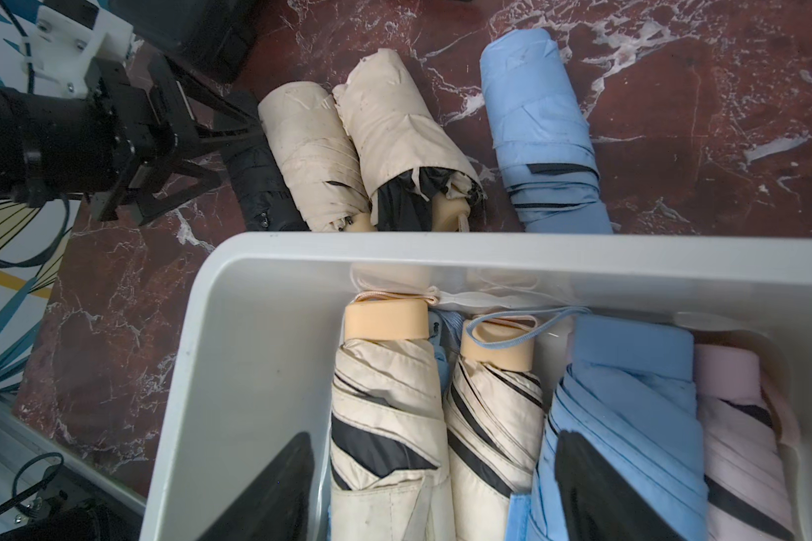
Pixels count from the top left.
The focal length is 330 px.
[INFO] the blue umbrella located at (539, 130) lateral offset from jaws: Right 0.069 m
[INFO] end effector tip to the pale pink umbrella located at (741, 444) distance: 0.150 m
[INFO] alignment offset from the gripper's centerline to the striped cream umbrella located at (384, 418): Left 0.029 m, then down 0.067 m
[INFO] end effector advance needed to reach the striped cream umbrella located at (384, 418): 0.065 m
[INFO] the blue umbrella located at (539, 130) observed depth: 0.229 m
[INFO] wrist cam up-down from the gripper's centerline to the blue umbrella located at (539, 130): Up 0.059 m
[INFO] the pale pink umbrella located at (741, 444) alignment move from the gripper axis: Right 0.137 m, then down 0.049 m
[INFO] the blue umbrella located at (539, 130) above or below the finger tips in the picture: Above
